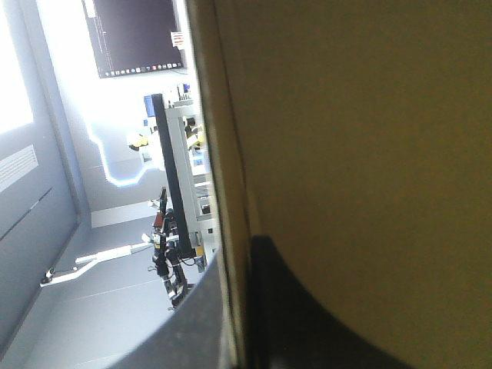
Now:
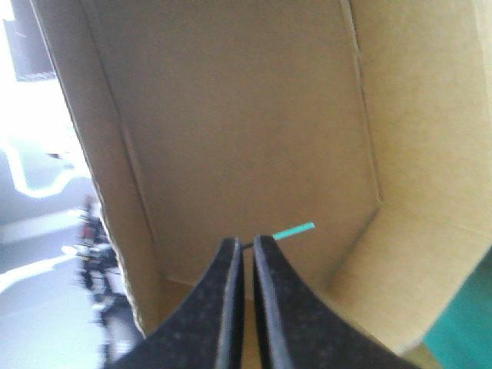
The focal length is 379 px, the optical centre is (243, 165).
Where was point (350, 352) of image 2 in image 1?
on the gripper
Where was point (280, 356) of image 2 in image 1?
on the gripper
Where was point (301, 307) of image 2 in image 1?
on the gripper
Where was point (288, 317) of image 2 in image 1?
on the gripper
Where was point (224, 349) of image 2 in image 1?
on the gripper
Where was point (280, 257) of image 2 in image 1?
on the gripper
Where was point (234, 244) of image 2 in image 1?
on the gripper
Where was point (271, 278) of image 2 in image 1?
on the gripper
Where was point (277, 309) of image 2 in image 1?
on the gripper
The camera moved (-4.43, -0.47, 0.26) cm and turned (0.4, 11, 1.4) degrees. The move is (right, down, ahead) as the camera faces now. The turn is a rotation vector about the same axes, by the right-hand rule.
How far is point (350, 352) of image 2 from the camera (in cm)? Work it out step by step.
Same point in image 1: it moves with the camera, so can't triangulate
Depth: about 6.1 cm
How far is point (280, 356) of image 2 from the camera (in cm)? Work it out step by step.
Same point in image 1: it moves with the camera, so can't triangulate
Depth: about 6.1 cm
